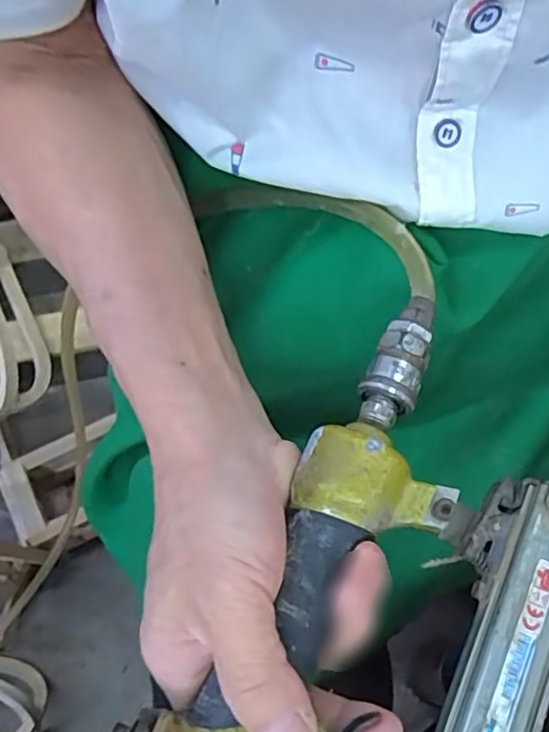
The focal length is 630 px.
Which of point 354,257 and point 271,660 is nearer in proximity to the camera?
point 271,660

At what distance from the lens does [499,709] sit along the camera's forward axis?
209 millimetres

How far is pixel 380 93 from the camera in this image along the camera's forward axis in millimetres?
284

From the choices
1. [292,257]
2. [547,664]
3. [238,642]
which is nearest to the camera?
[238,642]

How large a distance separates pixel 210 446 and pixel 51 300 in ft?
3.162

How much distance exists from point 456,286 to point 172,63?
0.503 feet

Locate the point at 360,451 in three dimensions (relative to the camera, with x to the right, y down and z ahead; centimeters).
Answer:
(3.2, 3.2, 22.6)

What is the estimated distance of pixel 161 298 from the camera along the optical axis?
0.863 feet

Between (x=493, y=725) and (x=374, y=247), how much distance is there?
0.708 feet

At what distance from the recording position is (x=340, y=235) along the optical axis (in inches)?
12.61

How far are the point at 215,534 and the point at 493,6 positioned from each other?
0.196 metres

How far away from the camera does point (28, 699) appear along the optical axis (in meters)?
0.868

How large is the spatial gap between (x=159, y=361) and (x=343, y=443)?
0.075 metres

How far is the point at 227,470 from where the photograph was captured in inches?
8.46

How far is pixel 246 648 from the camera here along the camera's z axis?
0.193m

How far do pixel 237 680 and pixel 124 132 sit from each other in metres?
0.233

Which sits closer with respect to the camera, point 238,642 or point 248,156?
point 238,642

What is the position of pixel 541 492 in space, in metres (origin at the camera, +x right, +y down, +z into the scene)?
(0.110, 0.052, 0.241)

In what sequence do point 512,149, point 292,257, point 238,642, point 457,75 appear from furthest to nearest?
point 292,257
point 512,149
point 457,75
point 238,642

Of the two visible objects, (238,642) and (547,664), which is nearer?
(238,642)

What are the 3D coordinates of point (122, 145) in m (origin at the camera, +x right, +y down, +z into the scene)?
(-0.062, -0.092, 0.300)

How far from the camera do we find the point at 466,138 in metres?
0.285

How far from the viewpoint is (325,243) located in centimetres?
32.3
